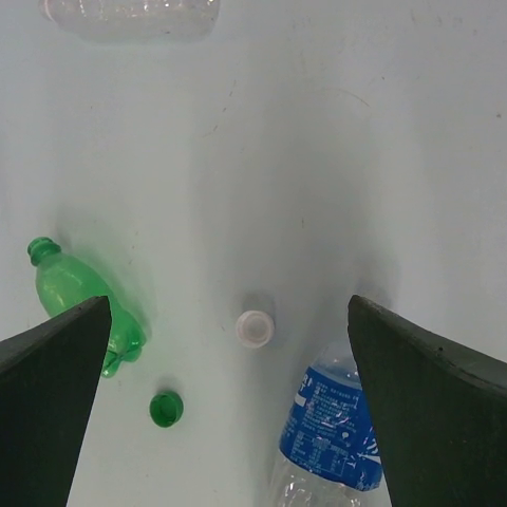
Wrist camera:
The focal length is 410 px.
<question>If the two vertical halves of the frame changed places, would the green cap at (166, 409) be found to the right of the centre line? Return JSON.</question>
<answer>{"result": "yes"}</answer>
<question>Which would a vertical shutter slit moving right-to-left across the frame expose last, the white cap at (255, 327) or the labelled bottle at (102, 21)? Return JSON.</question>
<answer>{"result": "the labelled bottle"}</answer>
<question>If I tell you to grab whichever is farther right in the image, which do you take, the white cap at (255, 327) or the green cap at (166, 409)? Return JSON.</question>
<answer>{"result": "the white cap"}</answer>
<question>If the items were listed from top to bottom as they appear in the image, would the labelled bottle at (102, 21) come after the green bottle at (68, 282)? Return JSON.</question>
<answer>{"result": "no"}</answer>
